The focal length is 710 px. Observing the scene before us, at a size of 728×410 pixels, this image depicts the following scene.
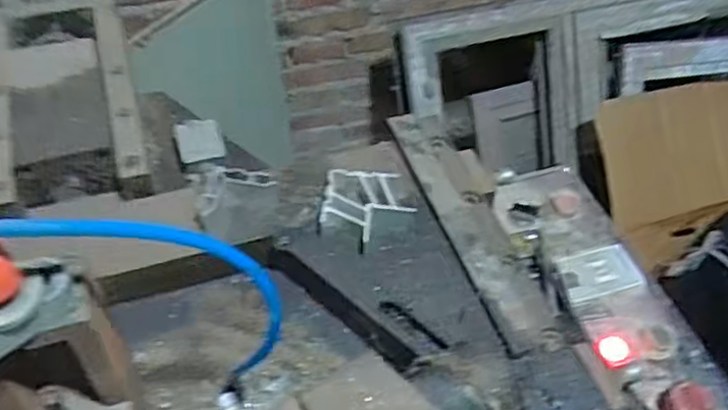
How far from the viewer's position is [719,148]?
4.652 feet

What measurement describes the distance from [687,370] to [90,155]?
60.0cm

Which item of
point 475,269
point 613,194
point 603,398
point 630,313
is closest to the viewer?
point 603,398

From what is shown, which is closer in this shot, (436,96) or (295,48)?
(436,96)

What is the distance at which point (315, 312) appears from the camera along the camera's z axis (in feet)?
2.102

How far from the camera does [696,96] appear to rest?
1398 mm

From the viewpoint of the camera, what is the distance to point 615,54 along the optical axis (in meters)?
1.387

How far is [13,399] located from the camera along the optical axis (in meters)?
0.429

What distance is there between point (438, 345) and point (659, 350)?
0.244 m

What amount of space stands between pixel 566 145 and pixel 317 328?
0.969m

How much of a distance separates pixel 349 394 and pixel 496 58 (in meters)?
1.109

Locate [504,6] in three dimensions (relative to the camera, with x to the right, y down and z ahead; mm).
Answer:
(267, -378, 1350)

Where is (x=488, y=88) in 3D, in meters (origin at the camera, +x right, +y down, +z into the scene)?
(0.265, -0.247, 1.502)

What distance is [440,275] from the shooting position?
610 mm

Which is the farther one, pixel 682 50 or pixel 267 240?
pixel 682 50

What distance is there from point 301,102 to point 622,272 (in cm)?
100.5

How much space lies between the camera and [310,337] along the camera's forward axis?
62.6 centimetres

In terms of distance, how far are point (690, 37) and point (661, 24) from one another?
0.357 feet

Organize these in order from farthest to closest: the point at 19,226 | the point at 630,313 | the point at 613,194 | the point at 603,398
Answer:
the point at 613,194 > the point at 630,313 > the point at 603,398 > the point at 19,226

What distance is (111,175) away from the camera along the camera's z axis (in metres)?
0.687

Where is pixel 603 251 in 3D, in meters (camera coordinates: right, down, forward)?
(0.251, 0.049, 0.745)

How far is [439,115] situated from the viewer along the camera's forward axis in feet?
4.367
